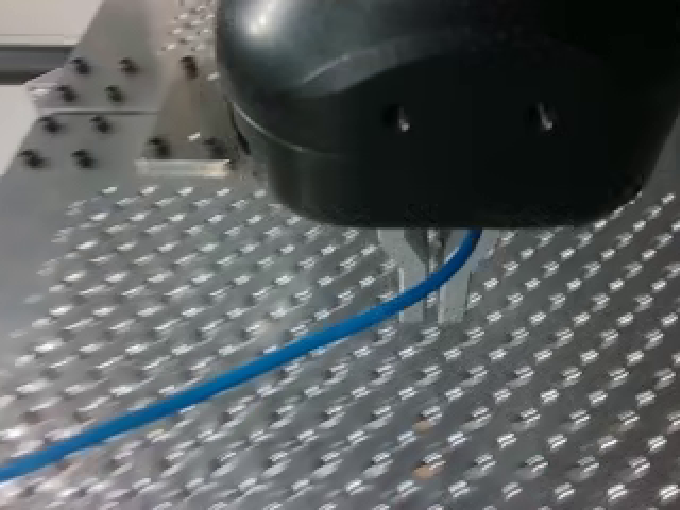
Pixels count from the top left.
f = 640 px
Q1. Can you tell how far the worktop at (617,372) is from the camera?
A1. 27.0 cm

Q2. Let me know the depth of the surface at (530,319).
A2. 28.9 cm

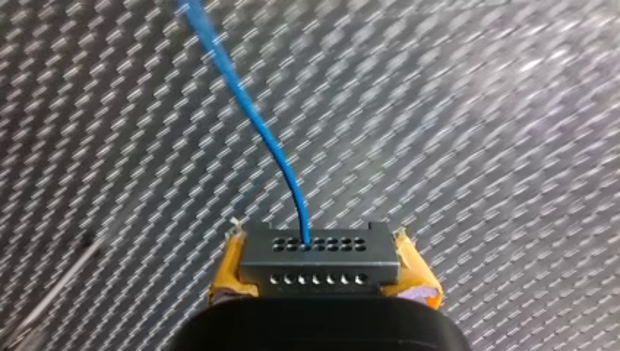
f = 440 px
Q3. Can you tell how far the surface at (351,163) is from the camera?
A3. 32.0 cm

Q4. Let me know the depth of the grey connector at (320,253).
A4. 12.5 cm

